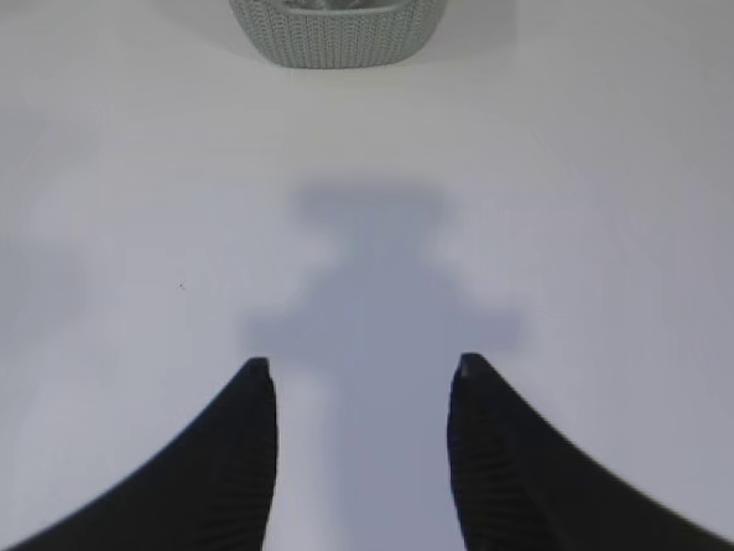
Depth to point x=501, y=483, please.

8.7 centimetres.

Pick the farther one: point x=254, y=377 or point x=732, y=338.

Point x=732, y=338.

What's the range from the camera to point x=363, y=136?

41.7 centimetres.

At what distance from the camera does point x=138, y=540 appear?

6.4 centimetres.

Please tell me the depth of point x=493, y=447 as seen from the camera.

9.1 centimetres.

Can you measure point x=493, y=447 to point x=732, y=338?

36.7 centimetres.

Range to point x=701, y=395?

37.9 centimetres.

